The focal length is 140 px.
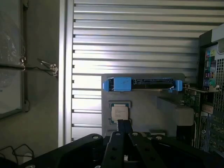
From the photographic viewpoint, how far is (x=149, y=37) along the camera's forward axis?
1.172 ft

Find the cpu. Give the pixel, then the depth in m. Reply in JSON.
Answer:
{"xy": [119, 112], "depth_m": 0.348}

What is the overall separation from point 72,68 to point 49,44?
36.56 inches

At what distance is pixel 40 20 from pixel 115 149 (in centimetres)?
134.1

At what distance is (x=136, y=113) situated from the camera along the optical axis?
0.360 m

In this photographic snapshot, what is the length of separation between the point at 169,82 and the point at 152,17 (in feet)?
0.747

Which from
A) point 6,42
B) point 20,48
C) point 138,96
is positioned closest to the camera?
point 138,96

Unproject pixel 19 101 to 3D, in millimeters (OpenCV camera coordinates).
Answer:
(-751, 129, 1119)

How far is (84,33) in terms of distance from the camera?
14.18 inches

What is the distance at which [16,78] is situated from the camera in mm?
1087

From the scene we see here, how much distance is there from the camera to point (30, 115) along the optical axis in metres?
1.212

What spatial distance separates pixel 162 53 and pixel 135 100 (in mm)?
142

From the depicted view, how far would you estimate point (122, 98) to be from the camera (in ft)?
1.178

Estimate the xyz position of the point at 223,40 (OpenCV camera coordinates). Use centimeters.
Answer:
(22.7, -9.3, 27.7)

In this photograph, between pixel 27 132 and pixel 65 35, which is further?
pixel 27 132

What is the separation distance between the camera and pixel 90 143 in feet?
0.318

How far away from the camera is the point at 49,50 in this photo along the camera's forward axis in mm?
1144

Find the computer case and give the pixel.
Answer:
[210, 87]

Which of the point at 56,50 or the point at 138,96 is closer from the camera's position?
the point at 138,96
